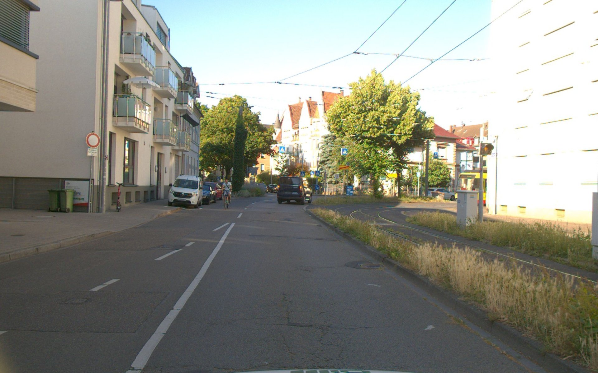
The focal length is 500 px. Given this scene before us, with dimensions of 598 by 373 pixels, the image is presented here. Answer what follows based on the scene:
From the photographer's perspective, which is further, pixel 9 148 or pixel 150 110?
pixel 150 110

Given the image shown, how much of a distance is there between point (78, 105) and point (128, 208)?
630 centimetres

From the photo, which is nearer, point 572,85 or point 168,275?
point 168,275

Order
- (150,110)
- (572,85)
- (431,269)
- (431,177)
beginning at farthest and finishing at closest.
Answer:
(431,177) → (150,110) → (572,85) → (431,269)

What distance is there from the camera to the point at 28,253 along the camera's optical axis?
35.0ft

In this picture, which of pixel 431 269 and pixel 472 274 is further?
pixel 431 269

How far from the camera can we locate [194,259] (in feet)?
33.6

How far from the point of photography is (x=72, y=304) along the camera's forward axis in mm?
6461

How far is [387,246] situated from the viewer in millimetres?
10644

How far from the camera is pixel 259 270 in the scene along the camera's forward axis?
914 centimetres

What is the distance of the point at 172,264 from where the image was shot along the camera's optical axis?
9.68 m

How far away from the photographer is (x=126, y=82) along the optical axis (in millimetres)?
24433

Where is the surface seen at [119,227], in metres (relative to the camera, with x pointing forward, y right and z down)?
(17.39, -6.37, 1.45)

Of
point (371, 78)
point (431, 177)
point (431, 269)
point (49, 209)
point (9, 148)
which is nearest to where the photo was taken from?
point (431, 269)

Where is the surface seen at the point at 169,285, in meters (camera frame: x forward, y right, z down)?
(7.61, -2.04, 1.48)

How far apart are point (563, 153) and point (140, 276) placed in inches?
896

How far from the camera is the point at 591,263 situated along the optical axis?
10286 millimetres

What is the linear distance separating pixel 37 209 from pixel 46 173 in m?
1.50

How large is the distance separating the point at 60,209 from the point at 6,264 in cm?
1184

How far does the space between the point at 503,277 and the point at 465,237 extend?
33.5 feet

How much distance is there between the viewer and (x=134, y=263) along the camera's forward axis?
9667 millimetres

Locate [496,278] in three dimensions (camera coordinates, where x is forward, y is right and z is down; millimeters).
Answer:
(6327, 2427, 1147)

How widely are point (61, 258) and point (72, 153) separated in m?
12.0
